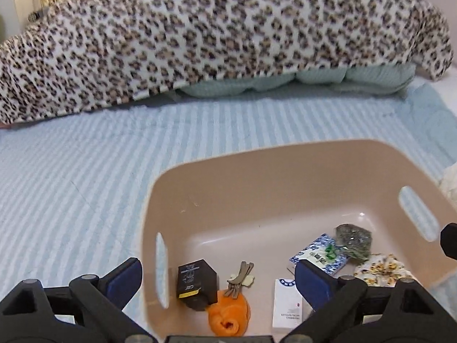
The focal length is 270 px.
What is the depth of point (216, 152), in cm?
49.1
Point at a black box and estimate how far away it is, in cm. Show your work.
Location: (195, 282)
Edge pixels: (197, 260), (197, 311)
Span in pixels = 311 - 260 = 51 px
Physical span: about 5.5 cm
Distance = focal length * physical span / span in pixels = 270 * 5.5 / 51 = 29.1 cm
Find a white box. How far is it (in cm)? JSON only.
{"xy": [287, 304], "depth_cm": 27.1}
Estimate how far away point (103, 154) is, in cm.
49.9
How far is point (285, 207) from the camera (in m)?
0.345
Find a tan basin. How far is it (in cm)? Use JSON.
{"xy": [256, 163], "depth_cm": 30.1}
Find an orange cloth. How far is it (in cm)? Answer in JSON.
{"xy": [230, 315], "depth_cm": 26.0}
